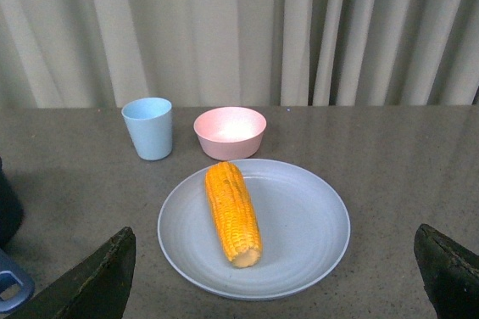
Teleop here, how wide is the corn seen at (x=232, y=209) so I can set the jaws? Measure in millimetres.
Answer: about 45 mm
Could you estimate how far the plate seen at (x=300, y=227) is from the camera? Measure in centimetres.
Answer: about 40.9 cm
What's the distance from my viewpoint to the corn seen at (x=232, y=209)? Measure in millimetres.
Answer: about 373 mm
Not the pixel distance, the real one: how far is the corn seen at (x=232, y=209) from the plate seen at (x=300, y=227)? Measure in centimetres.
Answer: about 9.2 cm
